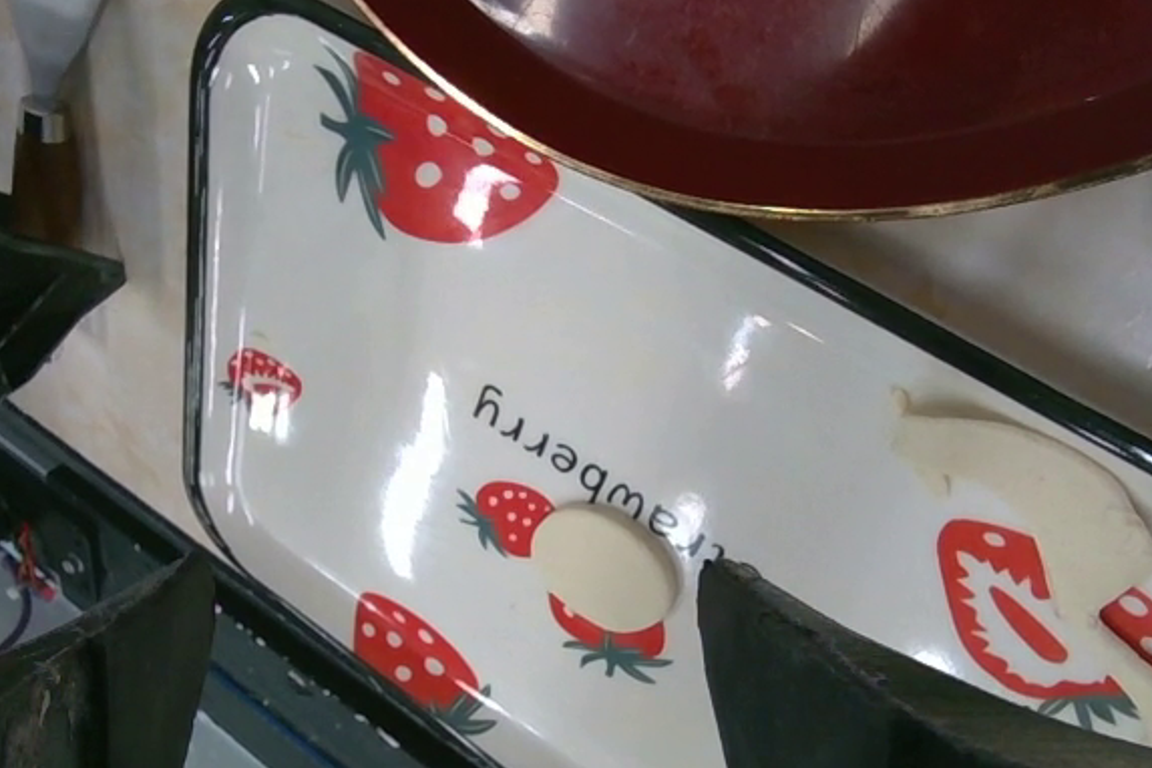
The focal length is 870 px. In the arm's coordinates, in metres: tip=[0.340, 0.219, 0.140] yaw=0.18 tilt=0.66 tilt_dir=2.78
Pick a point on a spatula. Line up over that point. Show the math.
Spatula: at (49, 210)
Going straight down, the gripper lands at: (709, 337)
Gap right in the picture ≈ -0.309 m
Gap up in the picture ≈ -0.015 m, ignoring height (the point only appears above the landing spot because of the viewpoint)
Picture right, in the arm's axes = (cos(yaw), sin(yaw)) = (cos(0.18), sin(0.18)) = (0.984, 0.179)
Picture up, in the arm's axes = (-sin(yaw), cos(yaw)) = (-0.179, 0.984)
Move = gap right × picture right + gap up × picture up = -0.309 × (0.984, 0.179) + (-0.015) × (-0.179, 0.984) = (-0.301, -0.070) m
Goal = tip + move = (0.340, 0.219) + (-0.301, -0.070) = (0.039, 0.149) m
Length of the move = √((-0.301)² + (-0.070)²) = 0.309 m
Lined up before the move (within 0.02 m)? 0.309 ≥ 0.02, so no
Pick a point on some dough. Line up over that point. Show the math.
Dough: at (606, 561)
Going straight down, the gripper lands at: (709, 337)
Gap right in the picture ≈ -0.024 m
Gap up in the picture ≈ -0.088 m
Picture right, in the arm's axes = (cos(yaw), sin(yaw)) = (cos(0.18), sin(0.18)) = (0.984, 0.179)
Picture up, in the arm's axes = (-sin(yaw), cos(yaw)) = (-0.179, 0.984)
Move = gap right × picture right + gap up × picture up = -0.024 × (0.984, 0.179) + (-0.088) × (-0.179, 0.984) = (-0.008, -0.091) m
Goal = tip + move = (0.340, 0.219) + (-0.008, -0.091) = (0.332, 0.128) m
Length of the move = √((-0.008)² + (-0.091)²) = 0.091 m
Lined up before the move (within 0.02 m)? 0.091 ≥ 0.02, so no
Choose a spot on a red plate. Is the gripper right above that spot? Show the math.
Red plate: at (859, 93)
Going straight down, the gripper lands at: (709, 337)
Gap right in the picture ≈ 0.025 m
Gap up in the picture ≈ 0.066 m
Picture right, in the arm's axes = (cos(yaw), sin(yaw)) = (cos(0.18), sin(0.18)) = (0.984, 0.179)
Picture up, in the arm's axes = (-sin(yaw), cos(yaw)) = (-0.179, 0.984)
Move = gap right × picture right + gap up × picture up = 0.025 × (0.984, 0.179) + 0.066 × (-0.179, 0.984) = (0.013, 0.069) m
Goal = tip + move = (0.340, 0.219) + (0.013, 0.069) = (0.353, 0.288) m
Length of the move = √(0.013² + 0.069²) = 0.070 m
Lined up (within 0.02 m)? 0.070 ≥ 0.02, so no
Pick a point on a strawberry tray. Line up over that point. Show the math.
Strawberry tray: at (499, 344)
Going straight down, the gripper lands at: (709, 337)
Gap right in the picture ≈ -0.068 m
Gap up in the picture ≈ -0.019 m
Picture right, in the arm's axes = (cos(yaw), sin(yaw)) = (cos(0.18), sin(0.18)) = (0.984, 0.179)
Picture up, in the arm's axes = (-sin(yaw), cos(yaw)) = (-0.179, 0.984)
Move = gap right × picture right + gap up × picture up = -0.068 × (0.984, 0.179) + (-0.019) × (-0.179, 0.984) = (-0.064, -0.031) m
Goal = tip + move = (0.340, 0.219) + (-0.064, -0.031) = (0.276, 0.188) m
Length of the move = √((-0.064)² + (-0.031)²) = 0.071 m
Lined up before the move (within 0.02 m)? 0.071 ≥ 0.02, so no
